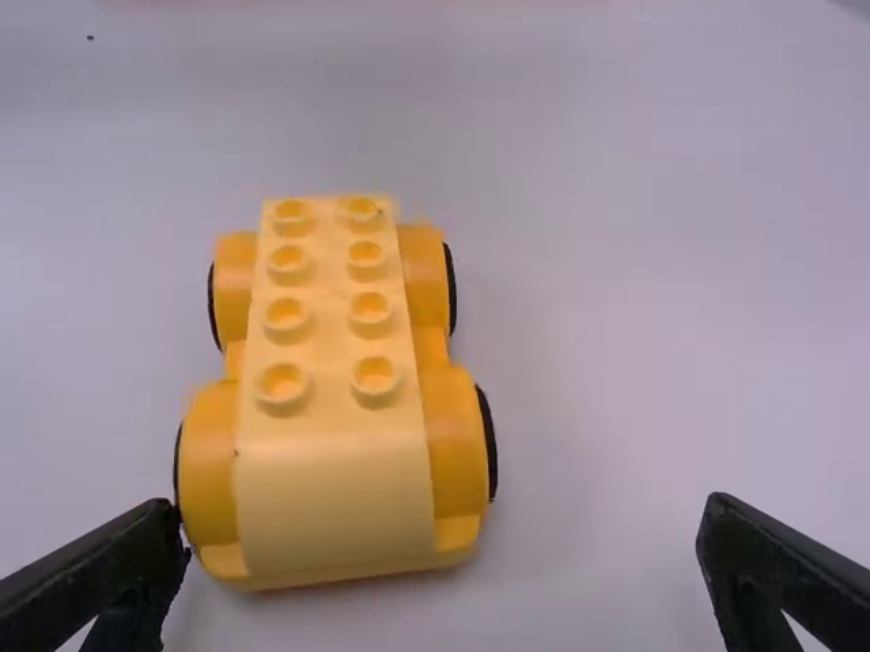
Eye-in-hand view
The distance from the camera to the studs at [374, 378] is ninety-six millimetres.
From the hand camera's perspective, the studs at [374, 378] is offset from the gripper centerline by twenty-four millimetres up.
Relative to the jaws, the side-to-side position of the studs at [374, 378] is twelve millimetres left.
